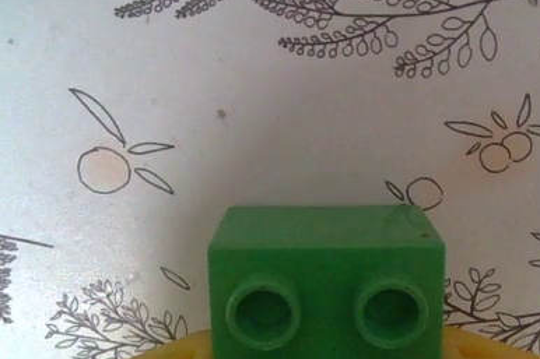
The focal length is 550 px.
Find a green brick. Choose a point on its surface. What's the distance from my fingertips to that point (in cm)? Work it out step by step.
Where the fingertips would meet: at (324, 356), depth ≈ 9.3 cm
Green brick: at (328, 295), depth ≈ 7.2 cm
Forward = object depth - fingertip depth = 7.2 - 9.3 = -2.1 cm
Right of the fingertips ≈ 0.0 cm
Down from the fingertips ≈ -1.6 cm
Total distance = sqrt(forward^2 + right^2 + down^2) = sqrt((-2.1)^2 + 0.0^2 + (-1.6)^2) = 2.6 cm
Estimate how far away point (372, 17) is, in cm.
8.4
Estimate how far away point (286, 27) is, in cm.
8.4
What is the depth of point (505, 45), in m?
0.085
